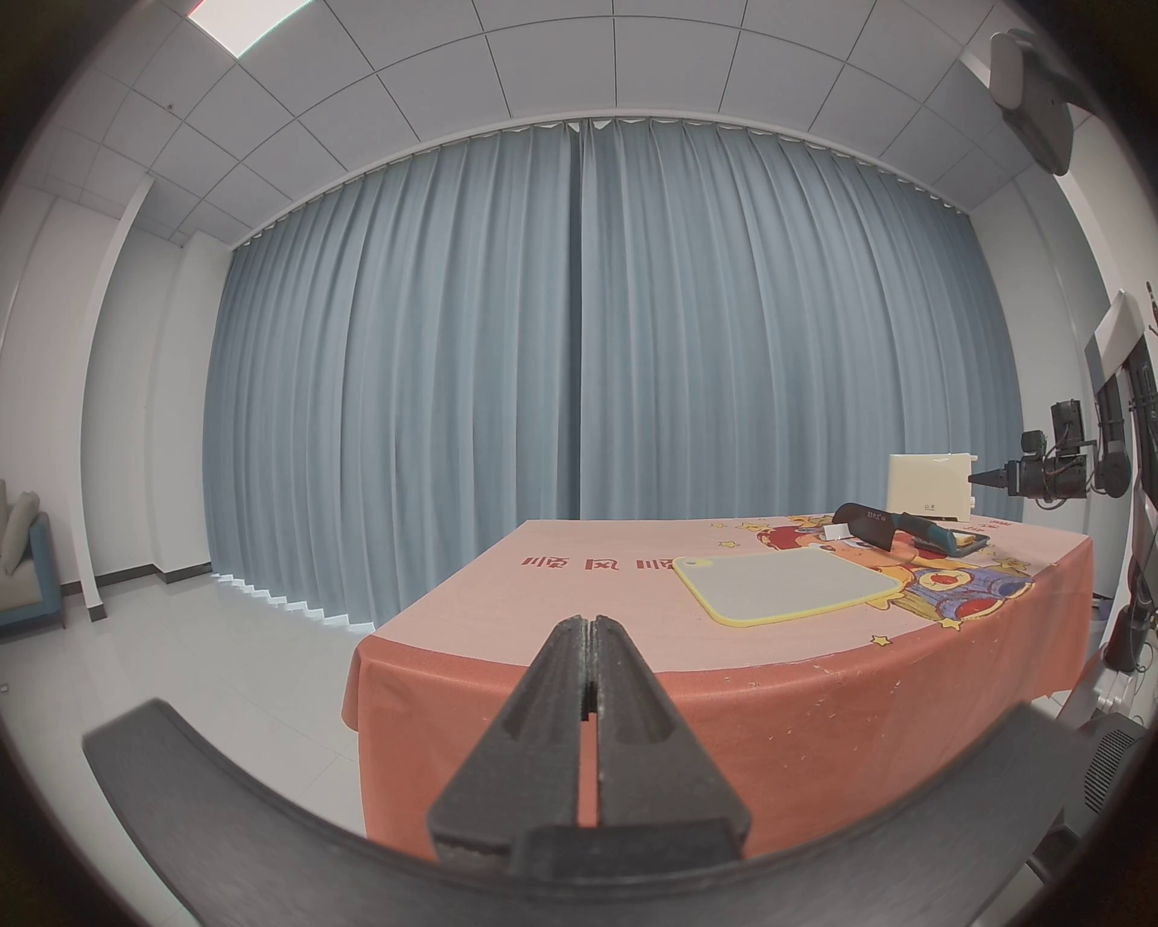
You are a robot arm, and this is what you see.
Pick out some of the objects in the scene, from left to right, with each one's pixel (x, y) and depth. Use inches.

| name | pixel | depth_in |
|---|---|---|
| blue curtain | [389, 398] | 53.3 |
| yellow-edged cutting board | [742, 590] | 12.5 |

